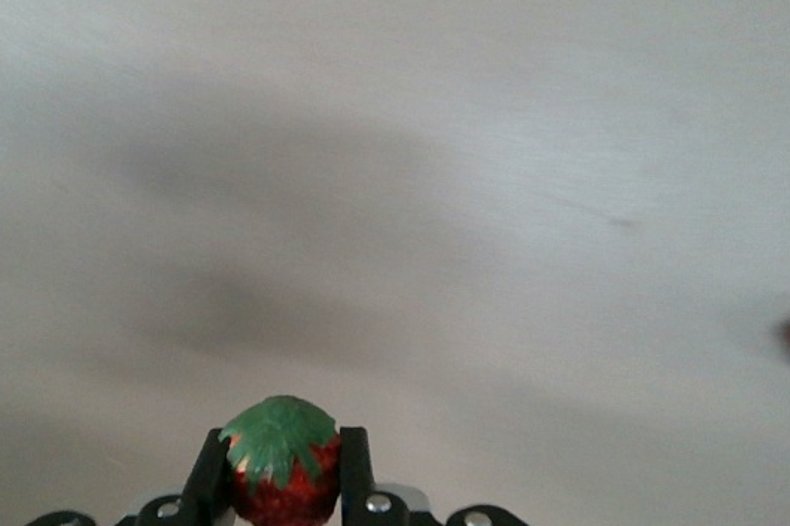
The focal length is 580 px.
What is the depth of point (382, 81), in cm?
23.9
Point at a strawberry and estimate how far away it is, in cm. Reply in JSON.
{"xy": [283, 440], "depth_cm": 13.6}
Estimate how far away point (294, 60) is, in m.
0.242
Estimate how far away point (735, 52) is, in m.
0.221
